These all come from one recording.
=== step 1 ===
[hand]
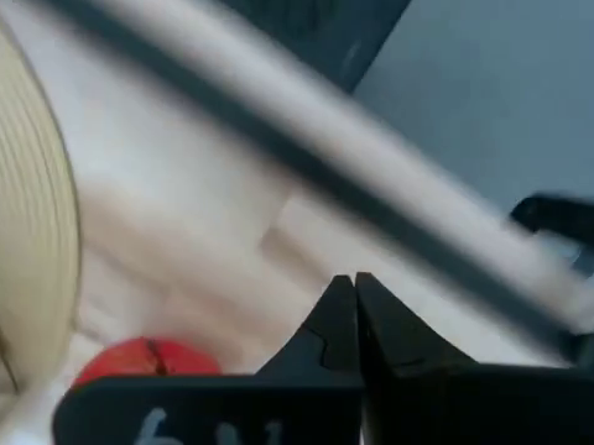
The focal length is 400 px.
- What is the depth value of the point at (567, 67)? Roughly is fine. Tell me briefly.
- That's 69 cm.
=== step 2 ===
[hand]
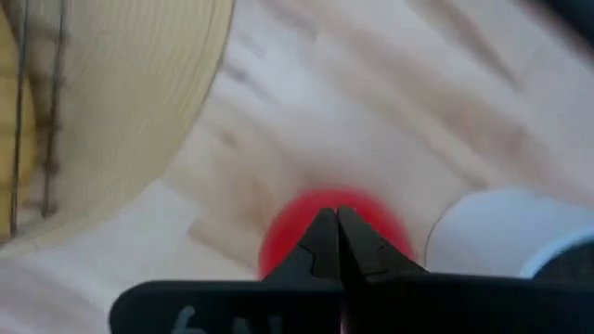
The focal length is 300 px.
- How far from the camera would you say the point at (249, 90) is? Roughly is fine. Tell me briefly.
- The depth is 18 cm.
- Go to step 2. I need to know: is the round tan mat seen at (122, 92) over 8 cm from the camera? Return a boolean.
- True
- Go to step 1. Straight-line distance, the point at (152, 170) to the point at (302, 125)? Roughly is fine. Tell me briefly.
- I'd say 8 cm.
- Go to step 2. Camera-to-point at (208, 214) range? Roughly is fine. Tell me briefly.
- Its depth is about 19 cm.
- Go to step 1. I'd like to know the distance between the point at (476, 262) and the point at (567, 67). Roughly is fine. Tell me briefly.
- 66 cm
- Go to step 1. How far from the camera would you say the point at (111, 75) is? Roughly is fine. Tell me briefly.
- Somewhere near 21 cm.
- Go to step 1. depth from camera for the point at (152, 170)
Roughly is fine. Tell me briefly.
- Maybe 22 cm.
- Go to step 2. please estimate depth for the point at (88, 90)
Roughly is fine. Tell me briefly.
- I'd estimate 18 cm.
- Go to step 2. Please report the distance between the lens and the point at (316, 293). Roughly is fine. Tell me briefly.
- Close to 4 cm.
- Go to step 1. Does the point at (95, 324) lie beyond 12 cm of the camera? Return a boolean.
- True
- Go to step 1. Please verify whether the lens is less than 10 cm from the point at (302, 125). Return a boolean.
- False
